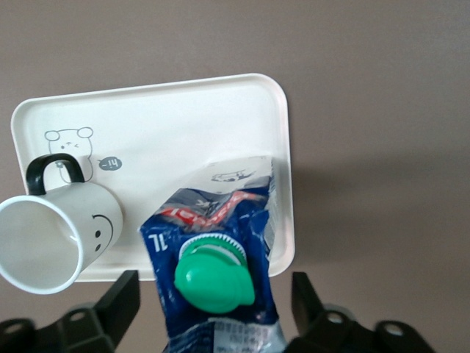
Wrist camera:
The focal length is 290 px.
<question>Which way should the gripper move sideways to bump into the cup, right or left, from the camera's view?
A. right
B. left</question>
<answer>B</answer>
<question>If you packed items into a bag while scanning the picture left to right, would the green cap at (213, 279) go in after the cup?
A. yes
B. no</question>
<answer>A</answer>
